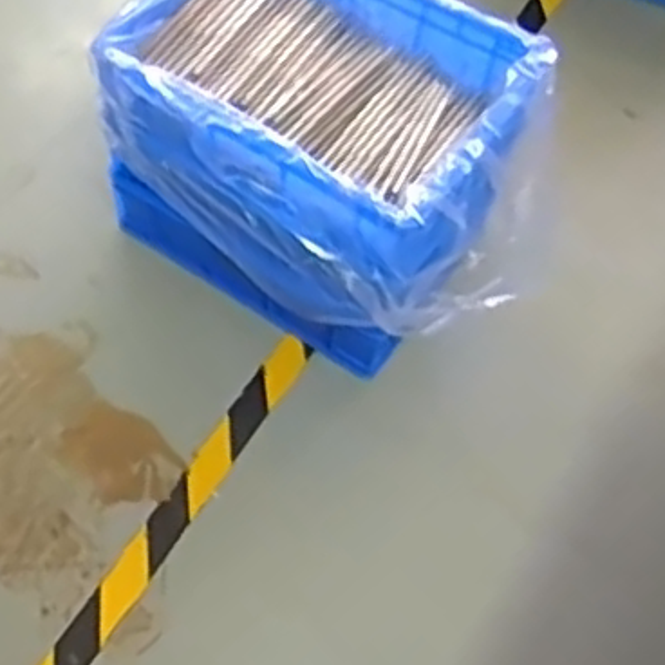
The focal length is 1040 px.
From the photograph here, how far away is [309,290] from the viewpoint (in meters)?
1.091

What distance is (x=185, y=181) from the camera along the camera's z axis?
1.122m

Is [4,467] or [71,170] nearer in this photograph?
[4,467]

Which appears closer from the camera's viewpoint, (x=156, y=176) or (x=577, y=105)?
(x=156, y=176)

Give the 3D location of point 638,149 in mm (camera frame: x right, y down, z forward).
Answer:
(401, -243, 1411)

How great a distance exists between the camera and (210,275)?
1253 mm

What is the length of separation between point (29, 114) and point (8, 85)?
0.065 m

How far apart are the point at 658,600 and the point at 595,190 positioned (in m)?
0.508

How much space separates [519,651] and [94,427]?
52.0cm

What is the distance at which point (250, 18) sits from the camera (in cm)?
114.9

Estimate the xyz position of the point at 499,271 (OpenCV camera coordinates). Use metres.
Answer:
(0.179, -0.066, 1.145)

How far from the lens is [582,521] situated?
1159 mm

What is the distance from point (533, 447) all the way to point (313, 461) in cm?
25.0

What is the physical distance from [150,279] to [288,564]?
412mm

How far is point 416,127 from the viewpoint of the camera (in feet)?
3.699

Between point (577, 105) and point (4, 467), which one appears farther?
point (577, 105)

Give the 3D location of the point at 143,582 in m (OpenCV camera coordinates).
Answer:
(-0.199, 0.263, 1.091)

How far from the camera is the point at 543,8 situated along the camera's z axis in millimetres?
1528

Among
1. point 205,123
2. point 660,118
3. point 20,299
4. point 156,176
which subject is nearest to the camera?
point 205,123

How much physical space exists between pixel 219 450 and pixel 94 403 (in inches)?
6.41

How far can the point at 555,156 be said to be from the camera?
136.7cm

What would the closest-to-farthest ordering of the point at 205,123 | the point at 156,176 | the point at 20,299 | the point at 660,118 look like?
the point at 205,123, the point at 156,176, the point at 20,299, the point at 660,118

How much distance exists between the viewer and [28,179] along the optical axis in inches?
54.26
